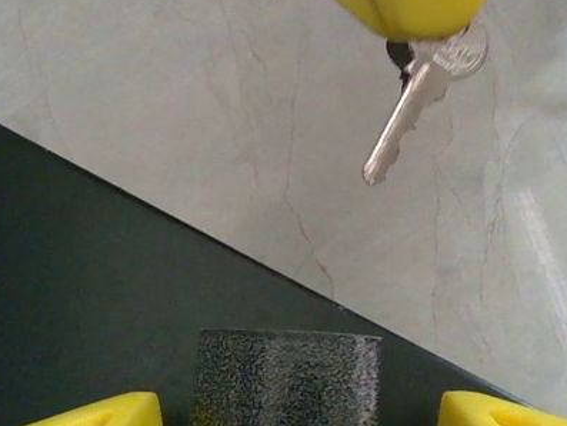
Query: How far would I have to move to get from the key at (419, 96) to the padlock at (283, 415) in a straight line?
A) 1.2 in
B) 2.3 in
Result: B)
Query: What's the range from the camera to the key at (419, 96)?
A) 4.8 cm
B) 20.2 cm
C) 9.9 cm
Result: C)
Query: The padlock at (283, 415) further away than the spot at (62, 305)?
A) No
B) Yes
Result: A)
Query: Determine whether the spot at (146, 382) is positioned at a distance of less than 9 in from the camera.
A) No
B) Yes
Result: B)
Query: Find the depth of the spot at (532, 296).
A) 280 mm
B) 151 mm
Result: A)
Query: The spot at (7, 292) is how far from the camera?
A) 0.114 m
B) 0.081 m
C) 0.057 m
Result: A)
